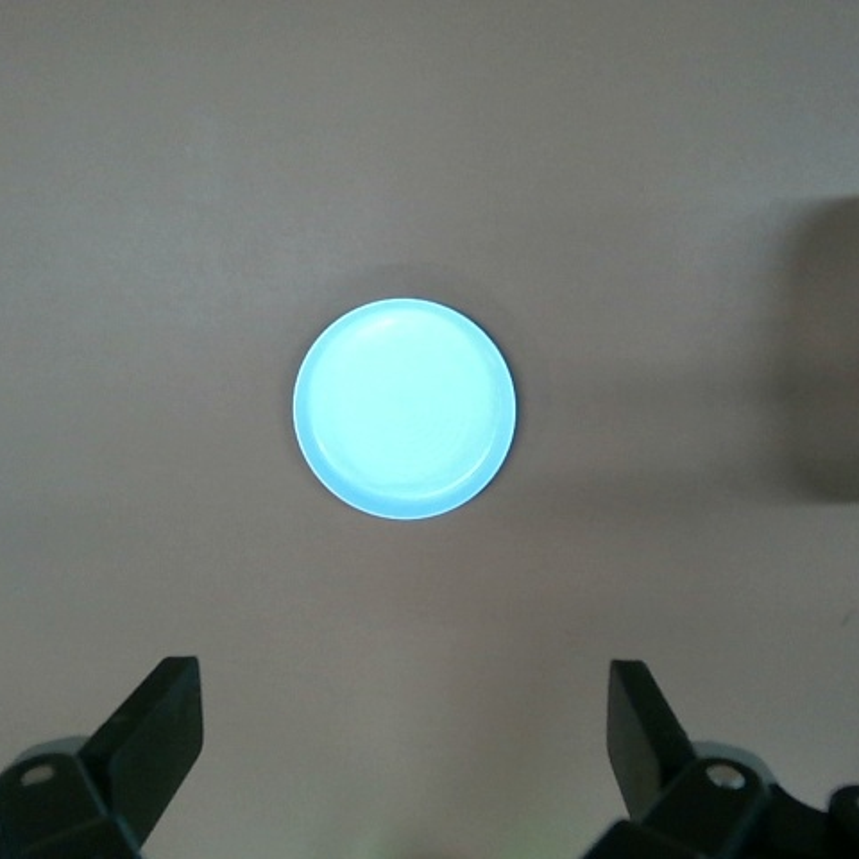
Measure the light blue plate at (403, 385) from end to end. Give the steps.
Actual span ≈ 18.4 cm
Endpoints: (294, 408), (514, 408)
Span in pixels = 514 - 294 = 220 px
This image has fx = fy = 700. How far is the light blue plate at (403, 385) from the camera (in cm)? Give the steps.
Distance from the camera = focal length · actual span / span in pixels = 700 · 18.4 / 220 = 58.5 cm
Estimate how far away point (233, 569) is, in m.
0.625
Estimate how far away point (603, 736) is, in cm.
64.7
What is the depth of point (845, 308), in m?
0.574
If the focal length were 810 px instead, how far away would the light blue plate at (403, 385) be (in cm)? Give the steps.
Distance from the camera = focal length · actual span / span in pixels = 810 · 18.4 / 220 = 67.7 cm
